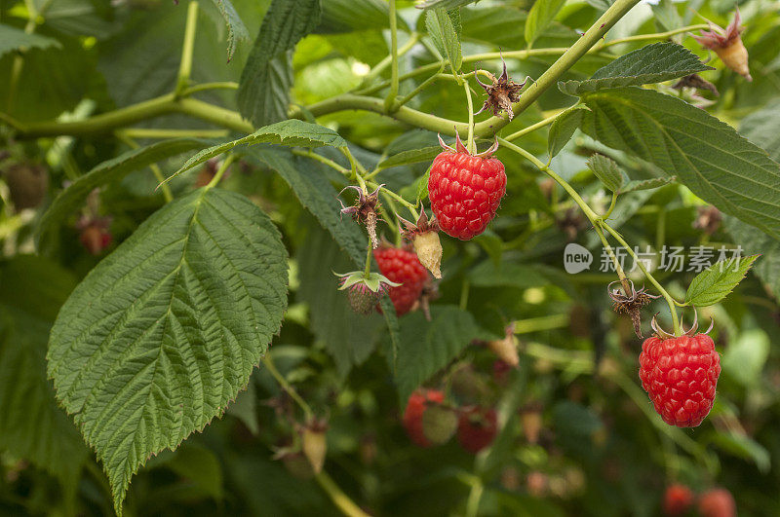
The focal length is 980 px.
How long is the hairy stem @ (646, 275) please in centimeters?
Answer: 3.3
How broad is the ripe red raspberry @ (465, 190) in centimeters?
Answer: 1.9
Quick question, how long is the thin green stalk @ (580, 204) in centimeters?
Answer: 4.9
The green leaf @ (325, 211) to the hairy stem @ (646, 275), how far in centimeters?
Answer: 9.2
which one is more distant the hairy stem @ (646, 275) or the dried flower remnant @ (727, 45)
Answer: dried flower remnant
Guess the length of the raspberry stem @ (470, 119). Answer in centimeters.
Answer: 1.8
